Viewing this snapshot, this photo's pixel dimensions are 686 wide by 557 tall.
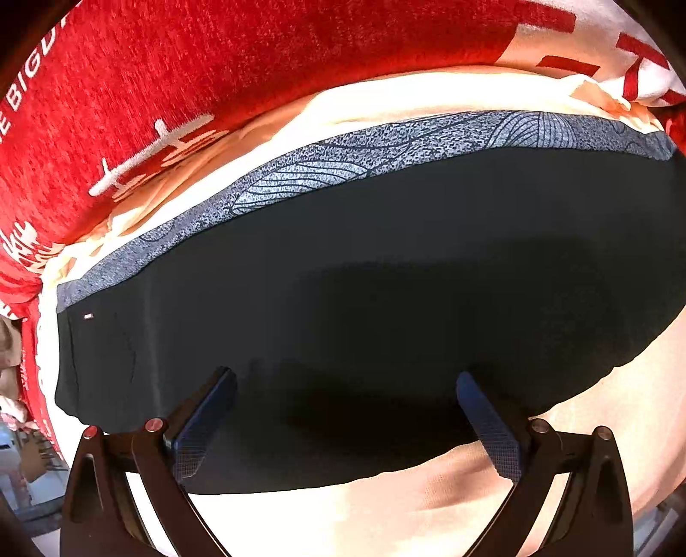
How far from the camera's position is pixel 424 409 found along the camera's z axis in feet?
0.369

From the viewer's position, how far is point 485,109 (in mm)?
121

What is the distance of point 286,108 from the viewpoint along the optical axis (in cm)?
14.9

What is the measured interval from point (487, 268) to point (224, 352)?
15.3cm

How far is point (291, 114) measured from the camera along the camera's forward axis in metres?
0.150

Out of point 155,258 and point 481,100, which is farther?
point 155,258

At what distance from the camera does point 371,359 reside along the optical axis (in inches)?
4.85

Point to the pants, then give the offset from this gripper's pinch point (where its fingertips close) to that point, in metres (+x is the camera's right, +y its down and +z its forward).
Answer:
(365, 300), offset (0.012, -0.027, -0.003)

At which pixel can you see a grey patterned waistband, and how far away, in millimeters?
(386, 146), 129 millimeters

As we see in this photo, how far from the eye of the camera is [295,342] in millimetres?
134

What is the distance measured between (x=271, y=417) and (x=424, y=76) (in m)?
0.235

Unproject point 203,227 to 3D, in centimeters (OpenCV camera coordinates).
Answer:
(-9.5, -4.0, 16.1)

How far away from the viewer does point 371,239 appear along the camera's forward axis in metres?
0.131

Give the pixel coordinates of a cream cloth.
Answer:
[407, 514]

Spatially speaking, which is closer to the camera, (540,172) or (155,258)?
(540,172)

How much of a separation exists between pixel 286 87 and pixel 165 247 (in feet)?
0.474

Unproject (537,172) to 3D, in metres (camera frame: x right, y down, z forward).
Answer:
(0.116, -0.066, 0.111)

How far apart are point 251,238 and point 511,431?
0.159 metres

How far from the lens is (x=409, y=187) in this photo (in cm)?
12.9
